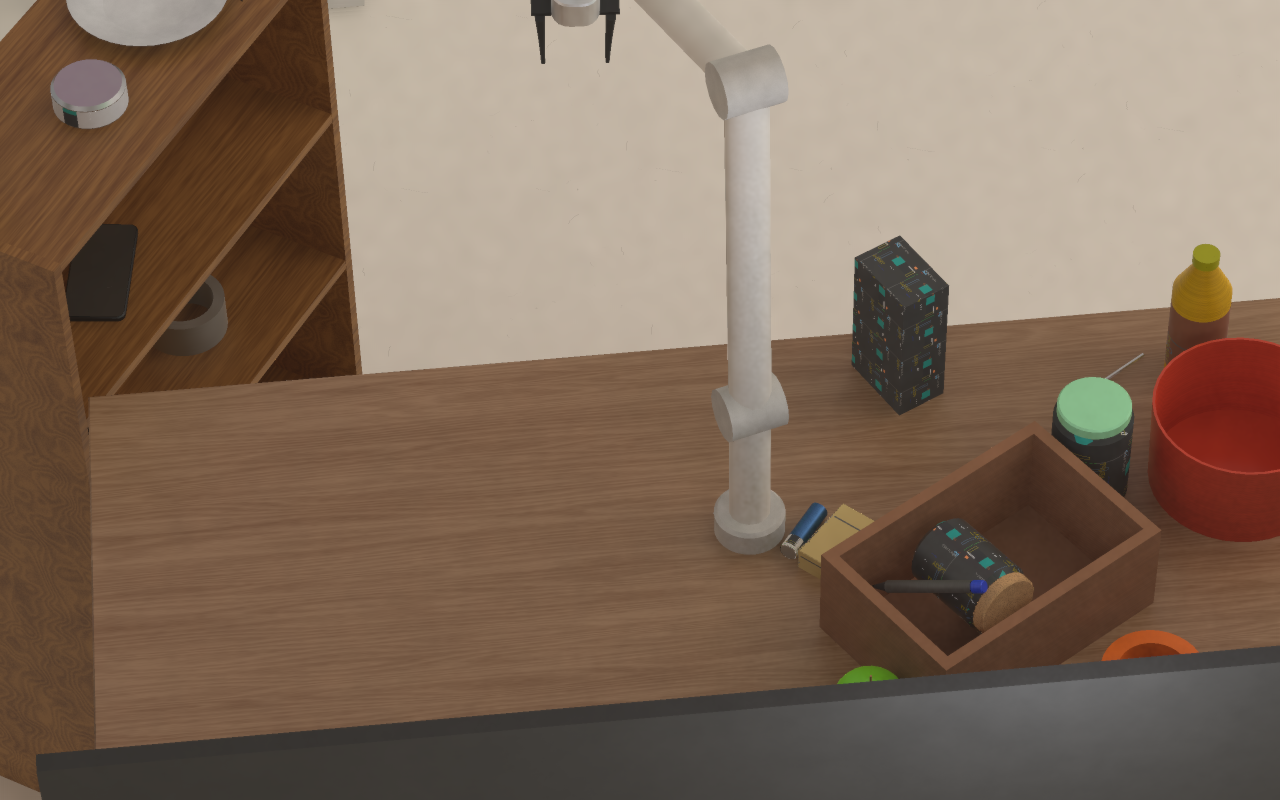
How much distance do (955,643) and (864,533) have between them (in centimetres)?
16.2

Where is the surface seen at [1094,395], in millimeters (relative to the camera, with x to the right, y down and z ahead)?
(490, -5, 4691)

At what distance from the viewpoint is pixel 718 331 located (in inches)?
239.33

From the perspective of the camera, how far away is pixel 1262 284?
20.089 feet

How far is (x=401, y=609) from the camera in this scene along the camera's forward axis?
4.684m

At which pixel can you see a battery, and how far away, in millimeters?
(803, 530), 4723 millimeters

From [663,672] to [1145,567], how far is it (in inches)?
20.59

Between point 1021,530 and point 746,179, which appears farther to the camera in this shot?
point 1021,530

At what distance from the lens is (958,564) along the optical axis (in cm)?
455.3

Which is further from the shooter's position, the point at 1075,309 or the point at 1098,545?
the point at 1075,309

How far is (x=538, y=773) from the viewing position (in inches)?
159.96

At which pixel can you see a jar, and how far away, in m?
(971,561), 4.549 m

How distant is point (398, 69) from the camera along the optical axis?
6.446 meters

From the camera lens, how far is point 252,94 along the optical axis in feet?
17.355

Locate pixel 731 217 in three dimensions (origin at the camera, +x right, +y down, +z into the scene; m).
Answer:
(0.092, -0.184, 4.380)

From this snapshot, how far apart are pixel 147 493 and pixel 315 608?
0.839 feet

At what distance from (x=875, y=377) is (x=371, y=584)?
620 mm

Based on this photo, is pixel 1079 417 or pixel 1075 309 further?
pixel 1075 309

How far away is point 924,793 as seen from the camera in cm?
414.5
